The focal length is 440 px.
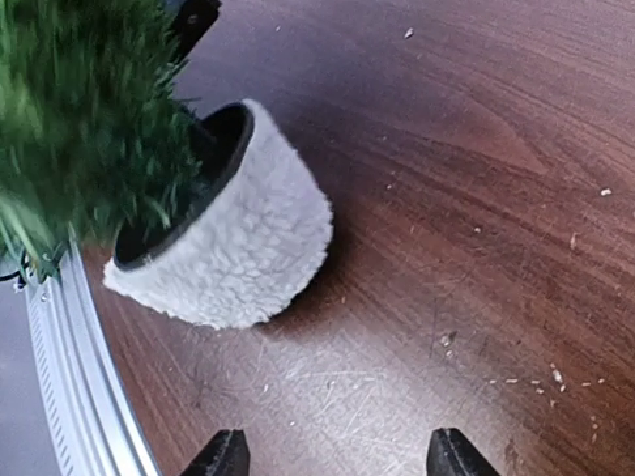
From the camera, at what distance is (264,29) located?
34.9cm

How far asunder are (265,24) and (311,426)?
31.6 centimetres

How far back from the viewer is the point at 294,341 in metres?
0.220

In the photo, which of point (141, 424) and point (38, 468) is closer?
point (141, 424)

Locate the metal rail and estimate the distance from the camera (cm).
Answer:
(77, 403), 32.2 cm

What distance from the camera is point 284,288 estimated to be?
0.195m

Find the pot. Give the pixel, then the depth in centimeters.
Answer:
(231, 254), 17.3 centimeters

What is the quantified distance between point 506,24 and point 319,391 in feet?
0.701

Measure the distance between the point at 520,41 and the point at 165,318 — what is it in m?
0.278

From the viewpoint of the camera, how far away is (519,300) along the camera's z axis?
162mm

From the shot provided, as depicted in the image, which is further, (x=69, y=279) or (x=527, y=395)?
(x=69, y=279)

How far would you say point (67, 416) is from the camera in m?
0.331

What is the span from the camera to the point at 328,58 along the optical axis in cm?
28.3

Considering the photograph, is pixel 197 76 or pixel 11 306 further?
pixel 11 306

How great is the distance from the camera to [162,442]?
0.832ft

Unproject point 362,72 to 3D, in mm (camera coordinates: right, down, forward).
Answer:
(27, -101, 258)

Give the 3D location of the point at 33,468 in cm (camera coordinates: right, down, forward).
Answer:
(-29.0, 23.8, 34.7)

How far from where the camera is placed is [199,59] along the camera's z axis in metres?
0.402

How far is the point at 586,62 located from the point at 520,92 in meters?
0.037
